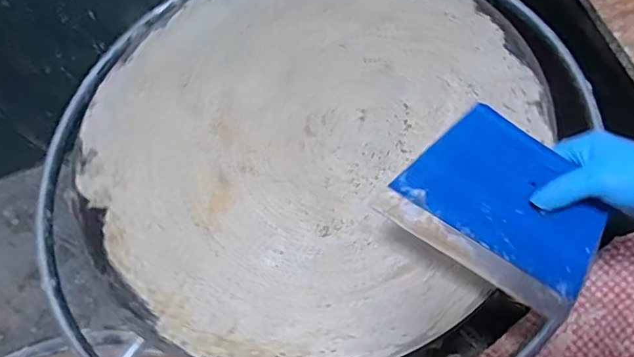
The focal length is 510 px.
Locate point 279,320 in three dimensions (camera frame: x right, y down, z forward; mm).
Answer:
(-36, 147, 533)

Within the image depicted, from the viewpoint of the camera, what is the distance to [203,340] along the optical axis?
21.37 inches

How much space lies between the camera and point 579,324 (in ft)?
1.865

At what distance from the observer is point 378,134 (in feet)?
2.005

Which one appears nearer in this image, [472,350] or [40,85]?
[472,350]

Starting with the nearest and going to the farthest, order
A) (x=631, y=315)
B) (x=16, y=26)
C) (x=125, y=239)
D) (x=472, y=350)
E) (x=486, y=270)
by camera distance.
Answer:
(x=486, y=270) → (x=631, y=315) → (x=125, y=239) → (x=472, y=350) → (x=16, y=26)

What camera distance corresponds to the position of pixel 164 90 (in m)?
0.710

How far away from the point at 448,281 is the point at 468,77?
0.865 feet

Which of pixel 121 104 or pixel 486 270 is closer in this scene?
pixel 486 270

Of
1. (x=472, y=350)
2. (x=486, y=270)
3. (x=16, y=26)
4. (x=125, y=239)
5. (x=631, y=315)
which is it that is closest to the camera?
(x=486, y=270)

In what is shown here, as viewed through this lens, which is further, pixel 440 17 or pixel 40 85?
pixel 40 85

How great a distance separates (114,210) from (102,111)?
0.146 meters

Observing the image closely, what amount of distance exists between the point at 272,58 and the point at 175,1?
9.14 inches

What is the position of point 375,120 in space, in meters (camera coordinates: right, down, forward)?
(0.073, -0.069, 0.621)

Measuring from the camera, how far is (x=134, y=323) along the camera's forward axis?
571mm

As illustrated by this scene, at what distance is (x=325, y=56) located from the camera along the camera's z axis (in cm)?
69.2

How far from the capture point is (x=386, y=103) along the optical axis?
63.0 centimetres

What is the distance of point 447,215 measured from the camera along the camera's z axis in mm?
422

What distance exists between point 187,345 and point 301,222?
0.563ft

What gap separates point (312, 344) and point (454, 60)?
385 millimetres

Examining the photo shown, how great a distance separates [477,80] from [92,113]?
0.489 metres

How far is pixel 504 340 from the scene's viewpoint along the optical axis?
597mm

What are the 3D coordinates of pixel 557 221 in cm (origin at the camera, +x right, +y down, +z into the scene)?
(20.3, 3.6, 40.2)
